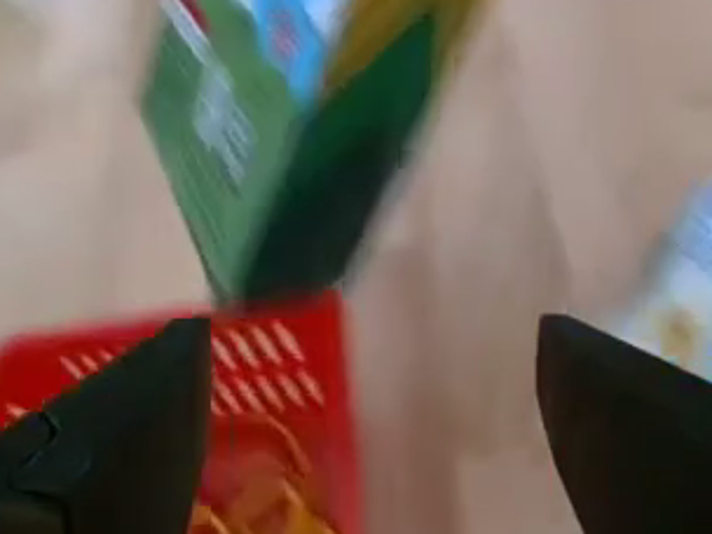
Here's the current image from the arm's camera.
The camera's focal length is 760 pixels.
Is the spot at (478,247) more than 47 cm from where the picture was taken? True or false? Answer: false
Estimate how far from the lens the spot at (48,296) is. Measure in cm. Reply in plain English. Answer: It's about 31.0 cm away.
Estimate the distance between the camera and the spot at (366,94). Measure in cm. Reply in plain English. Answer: Close to 11.9 cm.
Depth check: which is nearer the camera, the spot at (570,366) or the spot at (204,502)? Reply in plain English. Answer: That's the spot at (570,366).
